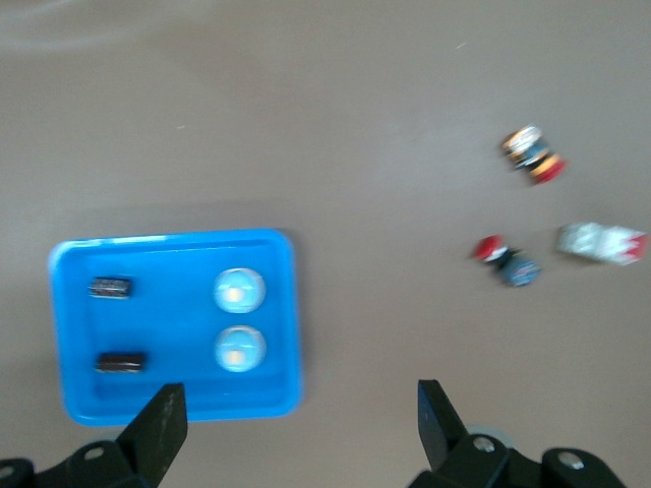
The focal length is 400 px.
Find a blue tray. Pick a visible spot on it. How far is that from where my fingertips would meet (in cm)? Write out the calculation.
Where the fingertips would meet: pixel (301, 388), depth ≈ 16.4 cm
Blue tray: pixel (170, 319), depth ≈ 57.0 cm
Forward = object depth − fingertip depth = 57.0 − 16.4 = 40.6 cm
Right of the fingertips ≈ -21.8 cm
Down from the fingertips ≈ 4.8 cm
Straight-line distance = √(forward² + right² + down²) = √(40.6² + (-21.8)² + 4.8²) = 46.3 cm
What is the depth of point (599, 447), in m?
0.580
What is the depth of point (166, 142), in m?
0.553
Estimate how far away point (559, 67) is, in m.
0.539
